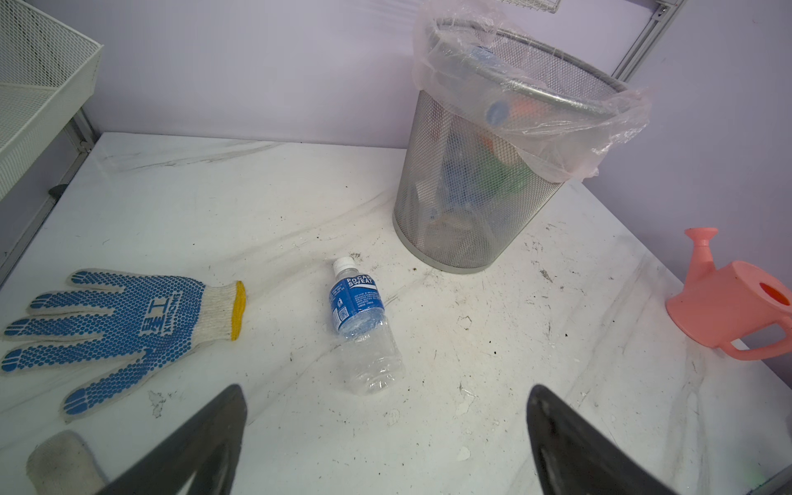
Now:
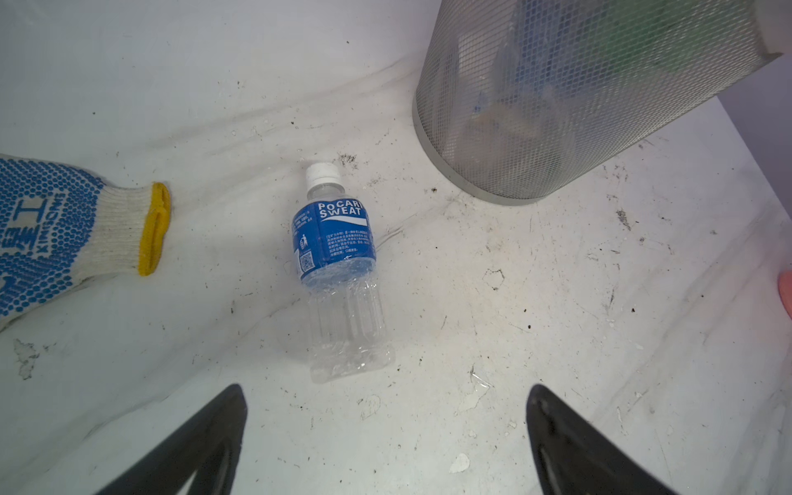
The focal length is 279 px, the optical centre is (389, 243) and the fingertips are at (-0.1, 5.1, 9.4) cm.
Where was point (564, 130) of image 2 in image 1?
[483, 223]
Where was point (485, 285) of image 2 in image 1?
[459, 327]
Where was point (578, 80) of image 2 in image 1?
[479, 199]
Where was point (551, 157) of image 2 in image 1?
[481, 239]
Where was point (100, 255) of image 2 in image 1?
[207, 328]
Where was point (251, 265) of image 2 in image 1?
[301, 328]
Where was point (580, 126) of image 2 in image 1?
[490, 220]
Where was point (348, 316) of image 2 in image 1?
[370, 353]
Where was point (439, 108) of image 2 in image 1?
[410, 219]
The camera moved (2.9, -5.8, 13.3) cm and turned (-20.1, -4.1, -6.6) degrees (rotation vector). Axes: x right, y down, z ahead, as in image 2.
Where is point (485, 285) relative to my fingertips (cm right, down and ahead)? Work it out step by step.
In image 1: (459, 327)
Lens distortion: small, but non-square pixels can throw off triangulation
Estimated depth ≈ 28.4 cm
Right of the camera ≈ 9.8 cm
Down from the camera ≈ 4.0 cm
Offset = (right, down, depth) − fingertips = (9.8, 4.0, 28.4) − (-0.1, 5.1, 9.4) = (9.9, -1.1, 19.0) cm
Would closing now pinch that exact spot? no
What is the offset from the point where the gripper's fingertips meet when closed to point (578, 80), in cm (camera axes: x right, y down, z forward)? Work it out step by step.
In image 1: (479, 199)
Lens distortion: small
With the camera's turn undone = (479, 199) rotated by (20.1, 4.1, 6.6) degrees = (526, 100)
Parallax in x = 526 − 578 = -52 px
Pixels from centre = 526 − 389 = 137 px
Depth = (focal length × move right − pixels from centre × move ahead) ÷ parallax = (279 × 2.9 − 137 × 13.3) ÷ (-52) = (809.1 − 1822.1) ÷ (-52) = -1013 ÷ (-52) = 19.5 cm
Right of the camera ≈ 13.3 cm
Down from the camera ≈ -10.7 cm
Offset = (right, down, depth) − fingertips = (13.3, -10.7, 19.5) − (-0.1, 5.1, 9.4) = (13.4, -15.8, 10.1) cm
Would closing now pinch that exact spot? no
